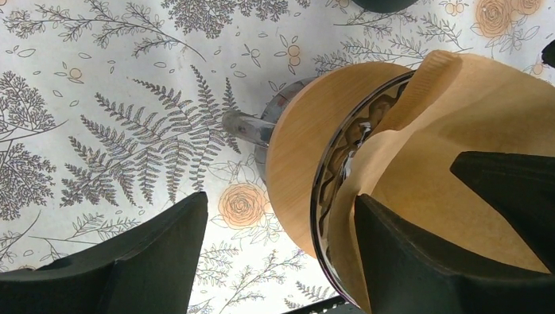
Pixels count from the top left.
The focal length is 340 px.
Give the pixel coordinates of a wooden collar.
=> x=301, y=161
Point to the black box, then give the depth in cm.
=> not in view
